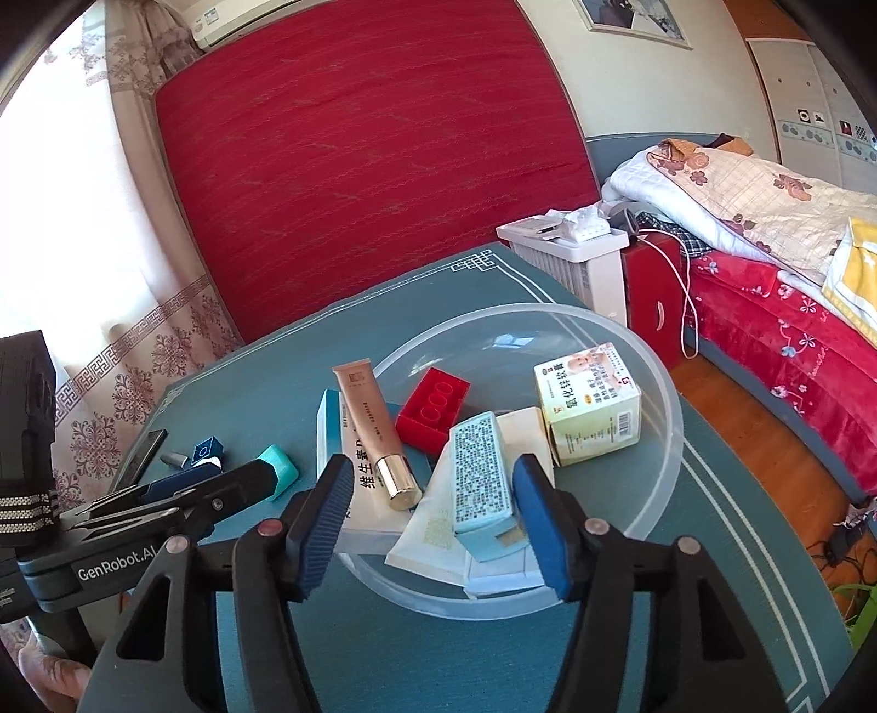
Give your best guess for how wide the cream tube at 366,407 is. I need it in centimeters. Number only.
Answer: 2.1
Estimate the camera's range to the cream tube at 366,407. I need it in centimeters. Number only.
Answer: 20.7
